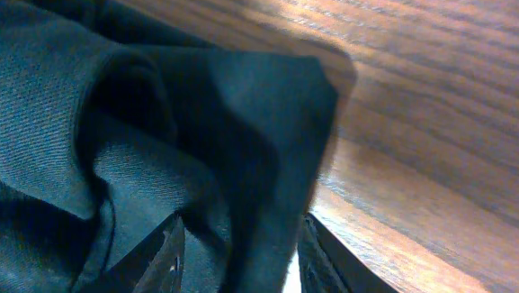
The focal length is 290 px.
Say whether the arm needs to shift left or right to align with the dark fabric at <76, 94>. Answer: Left.
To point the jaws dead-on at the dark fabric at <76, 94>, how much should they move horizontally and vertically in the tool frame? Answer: Left: 0.047 metres, then up: 0.046 metres.
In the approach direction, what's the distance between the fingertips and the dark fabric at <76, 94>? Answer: Approx. 0.007 metres.
